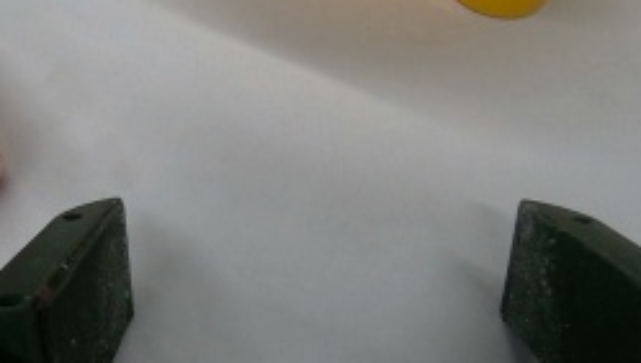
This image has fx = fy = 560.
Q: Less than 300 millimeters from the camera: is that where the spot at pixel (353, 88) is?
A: yes
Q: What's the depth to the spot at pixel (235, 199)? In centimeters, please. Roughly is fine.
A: roughly 11 centimeters
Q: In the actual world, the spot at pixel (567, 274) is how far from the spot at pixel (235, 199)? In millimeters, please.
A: roughly 63 millimeters
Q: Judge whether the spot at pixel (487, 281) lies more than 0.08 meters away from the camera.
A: yes
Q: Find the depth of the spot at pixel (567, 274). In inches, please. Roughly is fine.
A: roughly 3 inches
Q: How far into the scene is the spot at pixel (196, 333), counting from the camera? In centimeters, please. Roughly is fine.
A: roughly 10 centimeters
